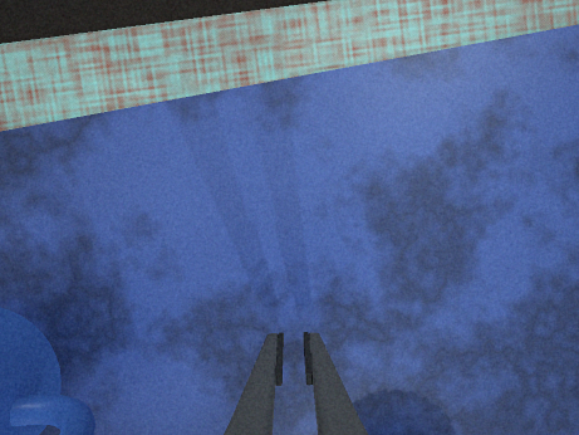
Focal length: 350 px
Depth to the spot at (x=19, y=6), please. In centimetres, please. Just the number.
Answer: 58.1
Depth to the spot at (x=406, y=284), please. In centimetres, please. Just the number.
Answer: 15.0
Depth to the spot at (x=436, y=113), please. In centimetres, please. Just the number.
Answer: 14.8
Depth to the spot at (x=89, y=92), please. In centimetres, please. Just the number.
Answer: 15.1
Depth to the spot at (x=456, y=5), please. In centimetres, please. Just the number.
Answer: 14.9
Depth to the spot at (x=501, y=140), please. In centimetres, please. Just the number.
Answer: 14.8
